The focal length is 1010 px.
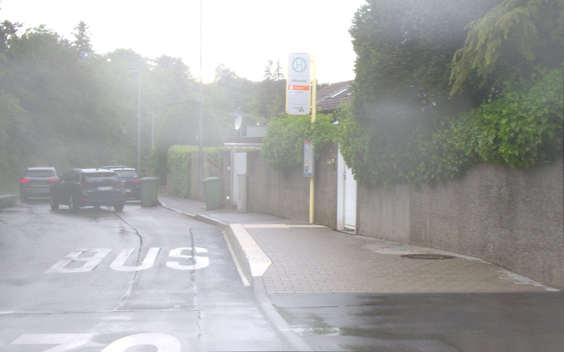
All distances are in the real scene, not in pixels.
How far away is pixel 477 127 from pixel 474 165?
2.12 ft

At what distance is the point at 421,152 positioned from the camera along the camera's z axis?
1548cm

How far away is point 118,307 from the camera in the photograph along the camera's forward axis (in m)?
10.3

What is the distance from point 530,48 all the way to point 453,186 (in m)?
3.42

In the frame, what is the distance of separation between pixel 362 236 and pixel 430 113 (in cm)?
315

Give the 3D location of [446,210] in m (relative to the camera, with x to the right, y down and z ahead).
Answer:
(2.46, 0.55, 14.90)

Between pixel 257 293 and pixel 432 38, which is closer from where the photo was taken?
pixel 257 293

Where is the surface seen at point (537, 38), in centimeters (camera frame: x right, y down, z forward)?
(301, -156, 1175)

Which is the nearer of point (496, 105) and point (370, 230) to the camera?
point (496, 105)

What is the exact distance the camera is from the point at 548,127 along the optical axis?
11.1 metres

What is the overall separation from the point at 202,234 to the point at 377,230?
4.23m

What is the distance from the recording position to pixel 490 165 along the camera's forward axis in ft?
44.1

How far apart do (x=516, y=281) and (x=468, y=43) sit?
372cm

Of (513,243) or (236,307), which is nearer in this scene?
(236,307)

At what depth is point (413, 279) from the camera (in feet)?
39.3

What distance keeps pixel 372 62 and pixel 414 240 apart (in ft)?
10.2

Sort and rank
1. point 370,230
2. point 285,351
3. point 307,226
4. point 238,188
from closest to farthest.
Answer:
point 285,351 < point 370,230 < point 307,226 < point 238,188

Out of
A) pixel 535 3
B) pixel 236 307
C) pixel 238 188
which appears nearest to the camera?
pixel 236 307

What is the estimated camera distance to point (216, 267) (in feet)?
46.2

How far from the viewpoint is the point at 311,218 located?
75.1 ft

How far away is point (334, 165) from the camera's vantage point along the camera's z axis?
21.1 m

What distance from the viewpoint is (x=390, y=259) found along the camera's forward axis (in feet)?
44.0

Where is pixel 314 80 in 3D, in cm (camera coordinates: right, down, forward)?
(74, -196, 2156)
